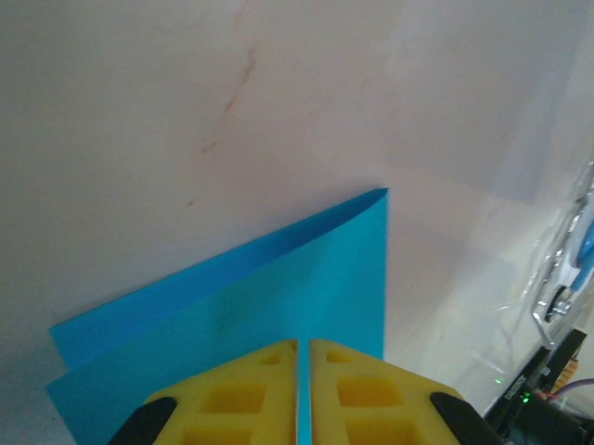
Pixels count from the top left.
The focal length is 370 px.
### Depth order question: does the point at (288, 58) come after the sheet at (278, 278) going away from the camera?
no

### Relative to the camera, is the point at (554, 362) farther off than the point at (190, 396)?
yes

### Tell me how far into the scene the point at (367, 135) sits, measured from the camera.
The range from the camera to the point at (367, 135) is 10.6cm.

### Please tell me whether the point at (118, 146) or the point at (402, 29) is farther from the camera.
Seen from the camera, of the point at (118, 146) and the point at (402, 29) the further one is the point at (402, 29).

